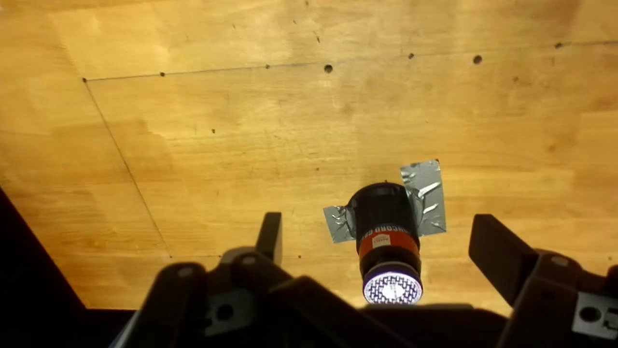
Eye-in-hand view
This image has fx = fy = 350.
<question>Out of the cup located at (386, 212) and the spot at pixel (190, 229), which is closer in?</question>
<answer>The cup located at (386, 212).</answer>
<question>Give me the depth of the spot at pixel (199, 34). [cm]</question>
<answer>39.2 cm.</answer>
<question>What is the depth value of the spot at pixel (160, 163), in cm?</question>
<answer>49.5 cm.</answer>
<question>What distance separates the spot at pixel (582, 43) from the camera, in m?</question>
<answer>0.363 m.</answer>
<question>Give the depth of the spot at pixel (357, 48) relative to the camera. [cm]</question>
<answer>38.6 cm.</answer>
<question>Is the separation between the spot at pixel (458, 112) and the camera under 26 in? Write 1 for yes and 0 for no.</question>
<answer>1</answer>
